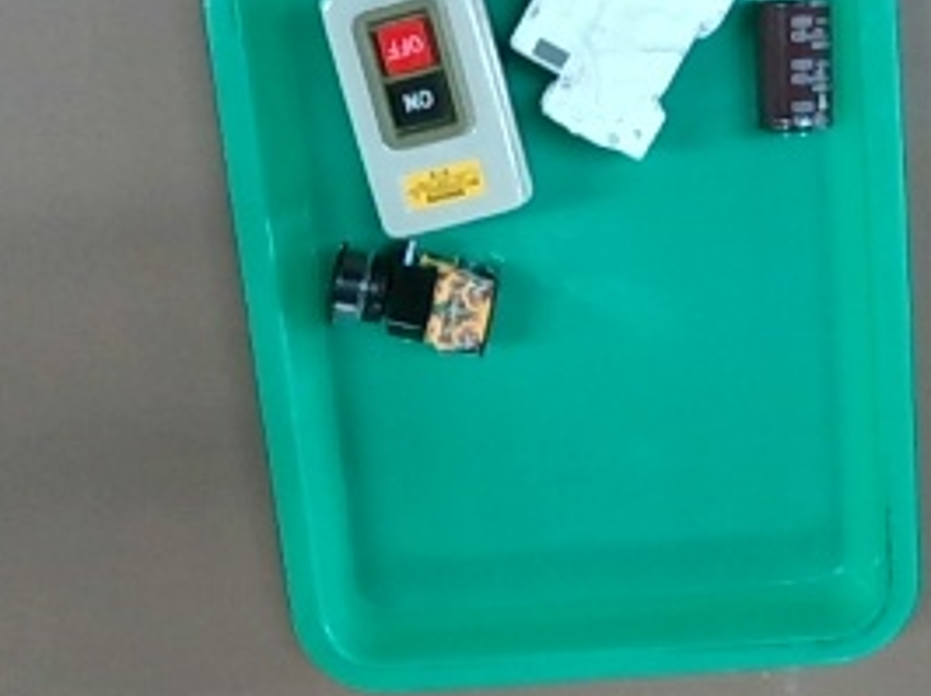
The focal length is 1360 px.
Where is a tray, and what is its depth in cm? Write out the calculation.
Location: (663, 480)
Endpoints: (246, 308), (904, 249)
Apparent size = √((904 - 246)² + (308 - 249)²) = 661 px
True size ≈ 26.4 cm
Distance from the camera = focal length × true size / apparent size = 1360 × 26.4 / 661 = 54.3 cm
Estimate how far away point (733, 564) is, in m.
0.589
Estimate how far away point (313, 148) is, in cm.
55.8
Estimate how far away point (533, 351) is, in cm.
57.5
